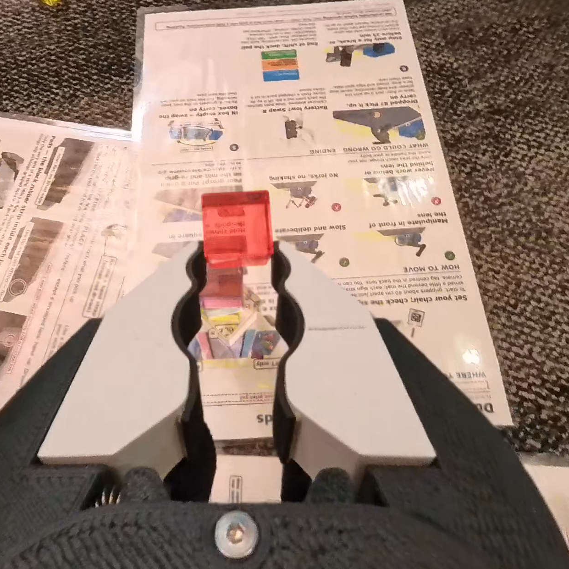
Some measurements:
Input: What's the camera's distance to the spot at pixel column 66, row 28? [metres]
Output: 0.371
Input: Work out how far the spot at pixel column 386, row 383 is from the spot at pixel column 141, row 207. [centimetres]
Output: 29.4
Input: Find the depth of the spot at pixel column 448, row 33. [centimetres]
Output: 40.7
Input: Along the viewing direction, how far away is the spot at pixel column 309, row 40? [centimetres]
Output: 39.0
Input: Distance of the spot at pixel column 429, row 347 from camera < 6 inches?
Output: no
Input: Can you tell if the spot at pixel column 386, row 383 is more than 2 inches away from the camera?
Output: yes
